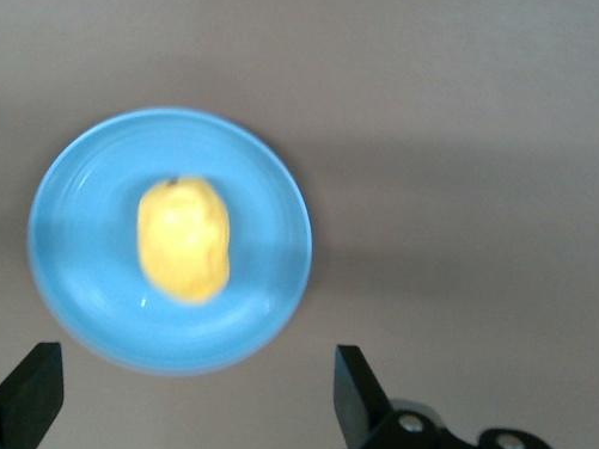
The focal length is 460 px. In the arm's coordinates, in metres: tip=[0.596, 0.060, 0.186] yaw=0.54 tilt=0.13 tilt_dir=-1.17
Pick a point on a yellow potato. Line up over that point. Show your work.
Yellow potato: pixel (183, 239)
Spot straight below the gripper: (218, 228)
Error right in the picture ≈ -0.022 m
Error up in the picture ≈ -0.005 m
Picture right, in the arm's axes = (cos(yaw), sin(yaw)) = (cos(0.54), sin(0.54)) = (0.858, 0.514)
Picture up, in the arm's axes = (-sin(yaw), cos(yaw)) = (-0.514, 0.858)
Move = error right * picture right + error up * picture up = -0.022 * (0.858, 0.514) + (-0.005) * (-0.514, 0.858) = (-0.016, -0.016) m
Goal = tip + move = (0.596, 0.060) + (-0.016, -0.016) = (0.580, 0.044) m
Length of the move = sqrt((-0.016)^2 + (-0.016)^2) = 0.023 m
Lined up before moving (within 0.02 m)? 0.023 >= 0.02, so no
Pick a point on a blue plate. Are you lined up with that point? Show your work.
Blue plate: pixel (75, 281)
Spot straight below the gripper: (218, 228)
Error right in the picture ≈ -0.109 m
Error up in the picture ≈ -0.054 m
Picture right, in the arm's axes = (cos(yaw), sin(yaw)) = (cos(0.54), sin(0.54)) = (0.858, 0.514)
Picture up, in the arm's axes = (-sin(yaw), cos(yaw)) = (-0.514, 0.858)
Move = error right * picture right + error up * picture up = -0.109 * (0.858, 0.514) + (-0.054) * (-0.514, 0.858) = (-0.066, -0.102) m
Goal = tip + move = (0.596, 0.060) + (-0.066, -0.102) = (0.530, -0.042) m
Length of the move = sqrt((-0.066)^2 + (-0.102)^2) = 0.121 m
Lined up (within 0.02 m)? 0.121 >= 0.02, so no
